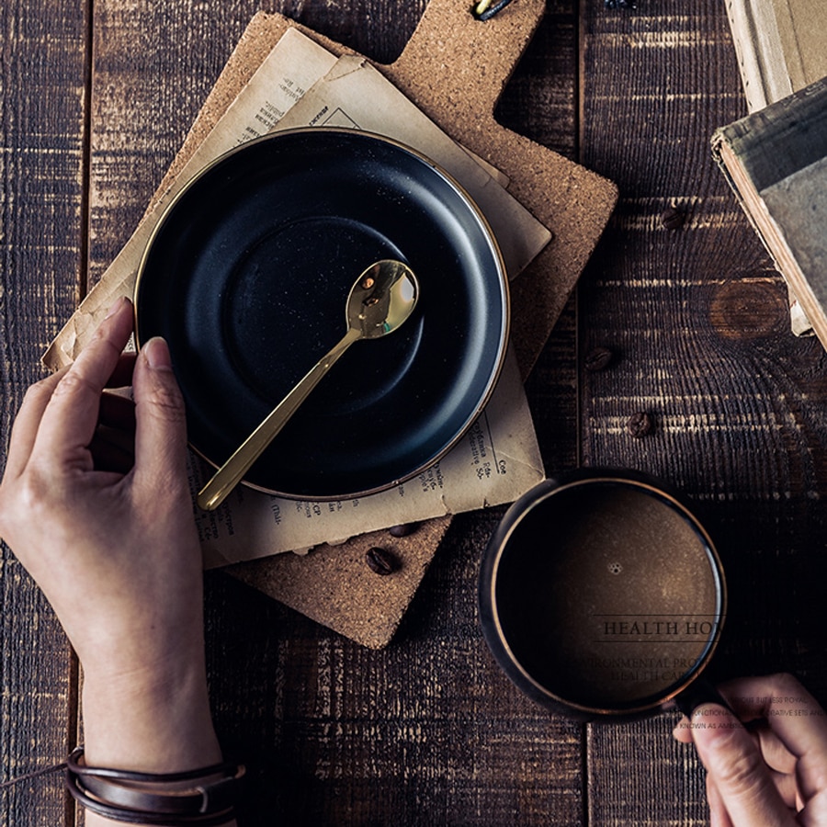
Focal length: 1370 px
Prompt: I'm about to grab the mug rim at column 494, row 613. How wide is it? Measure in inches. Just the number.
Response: 3.6

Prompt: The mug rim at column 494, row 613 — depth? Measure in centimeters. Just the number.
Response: 50.9

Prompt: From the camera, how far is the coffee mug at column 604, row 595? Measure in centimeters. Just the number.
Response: 52.7

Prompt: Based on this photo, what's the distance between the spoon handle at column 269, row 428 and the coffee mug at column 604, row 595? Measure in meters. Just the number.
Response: 0.145

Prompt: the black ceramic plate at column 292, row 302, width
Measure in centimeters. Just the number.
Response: 14.8

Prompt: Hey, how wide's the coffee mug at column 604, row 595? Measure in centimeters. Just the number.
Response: 9.3

